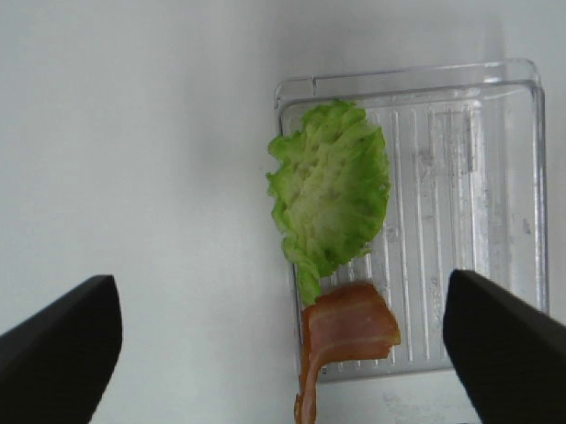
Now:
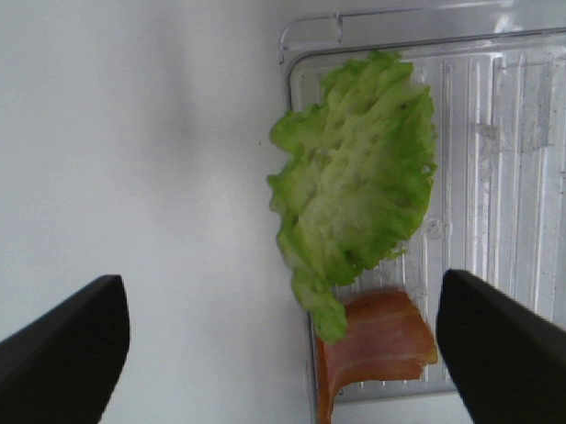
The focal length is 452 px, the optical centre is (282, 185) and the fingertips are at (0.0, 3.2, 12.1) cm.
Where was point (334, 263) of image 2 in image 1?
[316, 257]
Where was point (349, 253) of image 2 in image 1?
[328, 252]
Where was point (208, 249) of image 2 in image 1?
[219, 249]
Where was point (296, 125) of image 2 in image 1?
[284, 143]
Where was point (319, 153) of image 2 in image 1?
[301, 167]
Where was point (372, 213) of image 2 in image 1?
[344, 219]
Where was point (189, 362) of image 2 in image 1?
[200, 345]
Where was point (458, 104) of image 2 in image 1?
[403, 140]
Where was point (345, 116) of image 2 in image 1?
[319, 143]
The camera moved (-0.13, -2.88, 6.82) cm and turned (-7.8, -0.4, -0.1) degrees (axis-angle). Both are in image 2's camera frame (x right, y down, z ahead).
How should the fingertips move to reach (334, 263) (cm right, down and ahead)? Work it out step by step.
Same point in image 1: (316, 257)
Lens distortion: small
Without the rotation = (316, 257) rotated by (7.8, 0.4, 0.1) degrees = (319, 195)
Parallax in y = 195 - 263 = -68 px
Pixels from centre = 195 - 185 = 10 px
Depth = (focal length * move down - pixels from centre * move ahead) / parallax = (452 * (-2.88) - 10 * 6.82) / (-68) = (-1301.76 - 68.2) / (-68) = -1369.96 / (-68) = 20.1 cm
Right of the camera = (x - centre x) * depth / focal length = (334 - 282) * 20.1 / 452 = 2.3 cm
Down from the camera = (y - centre y) * depth / focal length = (263 - 185) * 20.1 / 452 = 3.5 cm
Offset = (right, down, depth) - fingertips = (2.3, 3.5, 20.1) - (0.0, 3.2, 12.1) = (2.3, 0.3, 8.0) cm
Between the fingers? no
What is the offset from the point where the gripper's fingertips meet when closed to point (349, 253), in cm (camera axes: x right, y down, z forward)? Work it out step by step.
Same point in image 1: (328, 252)
Lens distortion: small
Without the rotation = (328, 252) rotated by (7.8, 0.4, 0.1) degrees = (331, 190)
Parallax in y = 190 - 253 = -63 px
Pixels from centre = 190 - 185 = 5 px
Depth = (focal length * move down - pixels from centre * move ahead) / parallax = (452 * (-2.88) - 5 * 6.82) / (-63) = (-1301.76 - 34.1) / (-63) = -1335.86 / (-63) = 21.2 cm
Right of the camera = (x - centre x) * depth / focal length = (349 - 282) * 21.2 / 452 = 3.1 cm
Down from the camera = (y - centre y) * depth / focal length = (253 - 185) * 21.2 / 452 = 3.2 cm
Offset = (right, down, depth) - fingertips = (3.1, 3.2, 21.2) - (0.0, 3.2, 12.1) = (3.1, 0.0, 9.1) cm
Between the fingers? no
